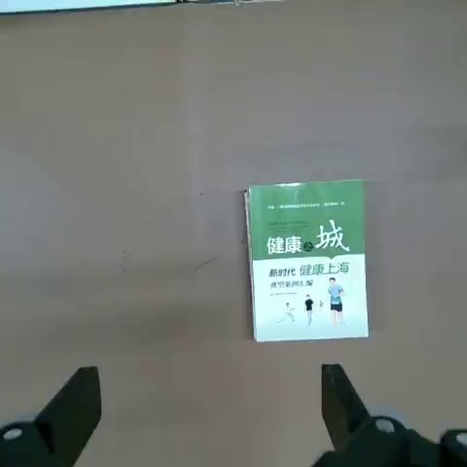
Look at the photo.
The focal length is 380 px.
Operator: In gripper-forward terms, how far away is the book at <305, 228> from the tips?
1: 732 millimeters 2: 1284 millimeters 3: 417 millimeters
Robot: 3
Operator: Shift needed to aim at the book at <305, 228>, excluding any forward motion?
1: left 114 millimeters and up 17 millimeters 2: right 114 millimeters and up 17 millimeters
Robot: 2
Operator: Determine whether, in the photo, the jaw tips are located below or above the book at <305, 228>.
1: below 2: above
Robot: 1
